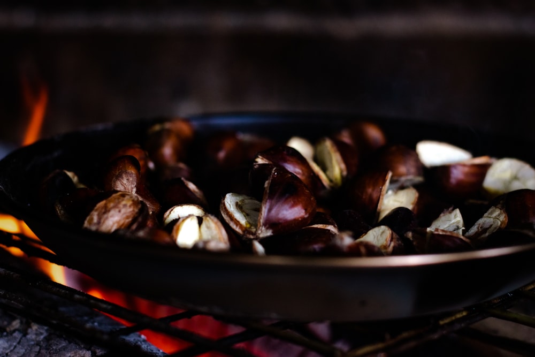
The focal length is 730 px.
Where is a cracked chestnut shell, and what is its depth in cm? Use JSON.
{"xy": [272, 207], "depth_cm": 31.4}
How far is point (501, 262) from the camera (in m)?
0.286
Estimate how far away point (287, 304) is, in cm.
28.5
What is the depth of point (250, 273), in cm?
27.8
